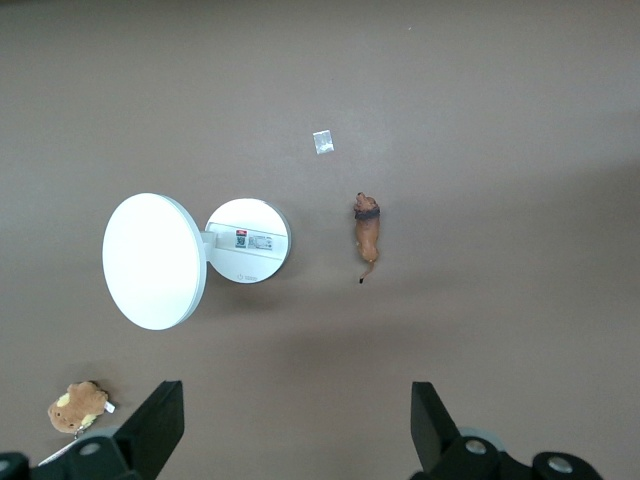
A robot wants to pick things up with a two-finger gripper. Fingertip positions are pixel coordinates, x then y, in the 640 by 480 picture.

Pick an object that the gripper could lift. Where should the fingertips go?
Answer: [[348, 228], [385, 227]]

